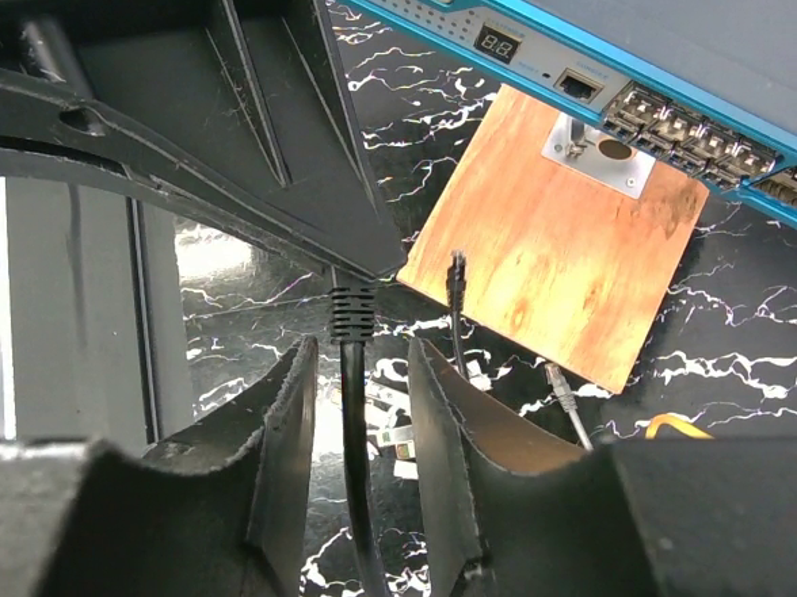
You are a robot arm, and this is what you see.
Is it false that the grey connector located at (x=557, y=381) sits right of the photo's centre?
Options: no | yes
Answer: no
If I flick the wooden board located at (x=572, y=259) sideways toward whichever left-or-right border of the image is farthest, does it go left or right?
Options: right | left
Answer: left
With only the camera's flash lighting them and equally reflective surfaces, which should I tell someone will look dimmer, the port located at (x=572, y=83) or the grey connector located at (x=557, y=381)?
Options: the grey connector | the port
Answer: the grey connector
Suppose the robot wants the grey connector located at (x=557, y=381) dead centre in its view. Should it rotate the camera left or right?
Options: right | left
Answer: right
